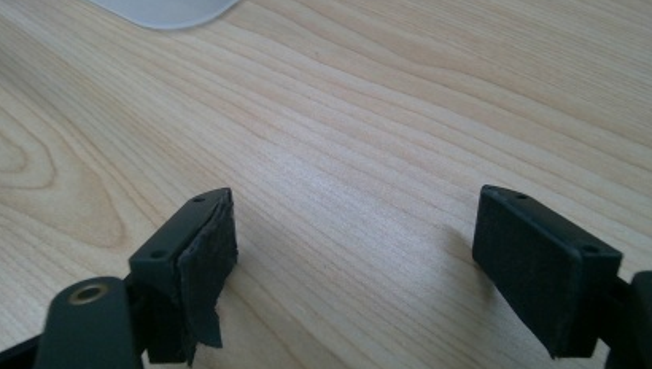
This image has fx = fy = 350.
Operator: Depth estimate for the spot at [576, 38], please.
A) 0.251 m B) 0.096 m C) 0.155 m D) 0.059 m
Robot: C
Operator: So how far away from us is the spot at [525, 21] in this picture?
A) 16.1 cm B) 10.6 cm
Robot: A
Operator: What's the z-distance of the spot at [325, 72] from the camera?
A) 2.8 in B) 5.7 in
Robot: B
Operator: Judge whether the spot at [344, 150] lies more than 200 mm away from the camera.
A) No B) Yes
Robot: A
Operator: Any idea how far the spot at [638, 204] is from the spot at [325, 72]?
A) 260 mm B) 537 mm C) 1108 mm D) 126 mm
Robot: D
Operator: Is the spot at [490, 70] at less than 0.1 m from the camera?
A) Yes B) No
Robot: B
